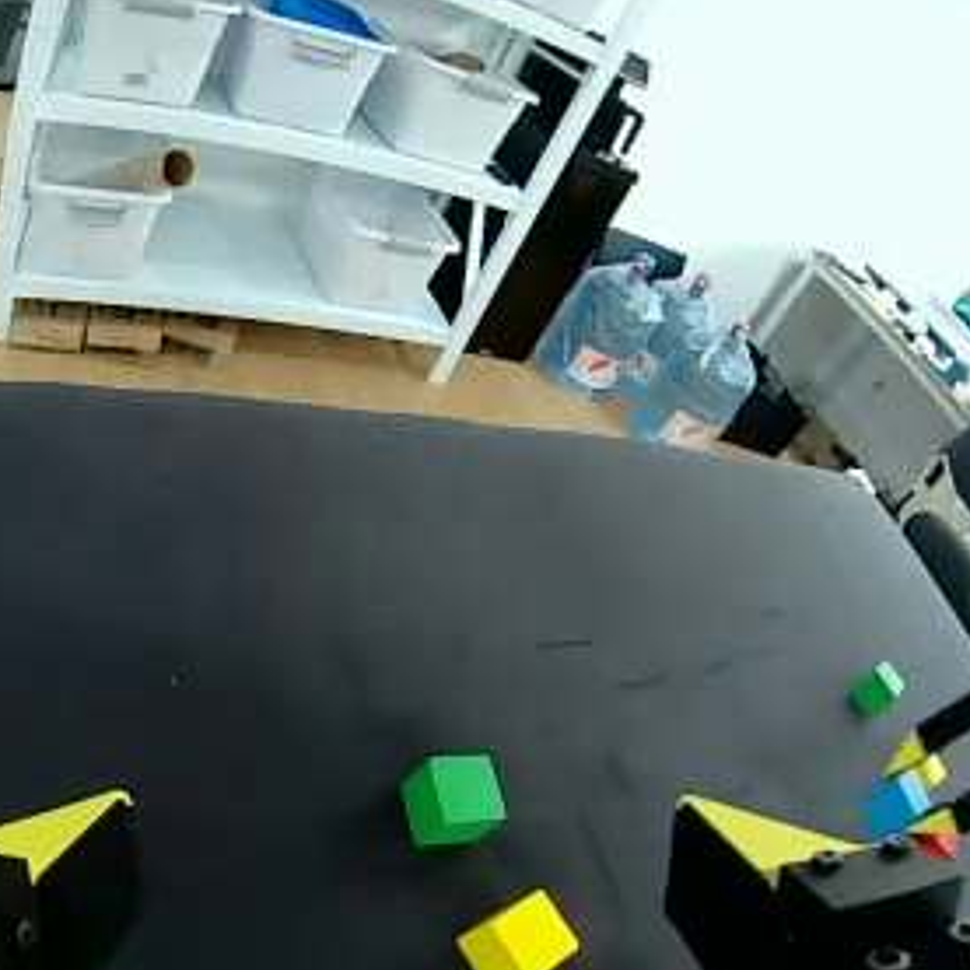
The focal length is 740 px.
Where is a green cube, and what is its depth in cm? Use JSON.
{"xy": [449, 793], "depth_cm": 28.6}
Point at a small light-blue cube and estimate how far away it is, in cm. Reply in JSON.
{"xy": [901, 800], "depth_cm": 33.2}
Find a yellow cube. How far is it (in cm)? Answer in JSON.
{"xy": [520, 943], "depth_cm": 24.9}
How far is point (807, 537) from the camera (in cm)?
64.1
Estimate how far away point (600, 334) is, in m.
2.021
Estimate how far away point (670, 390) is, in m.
2.032
